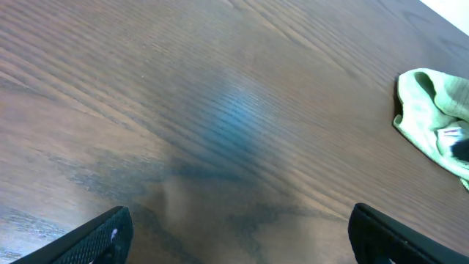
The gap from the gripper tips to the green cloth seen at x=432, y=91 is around 39.1 centimetres.
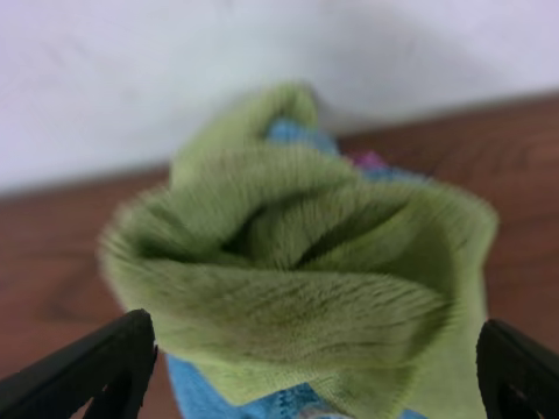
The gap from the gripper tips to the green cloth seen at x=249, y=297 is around 4.8 centimetres.
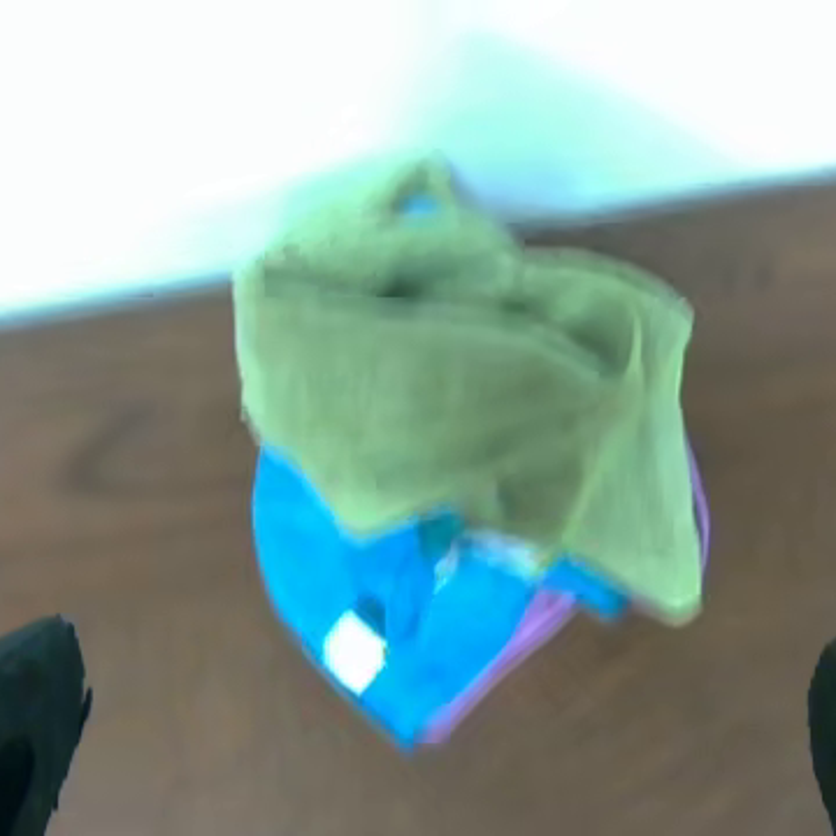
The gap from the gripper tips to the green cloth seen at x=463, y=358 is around 14.3 centimetres.
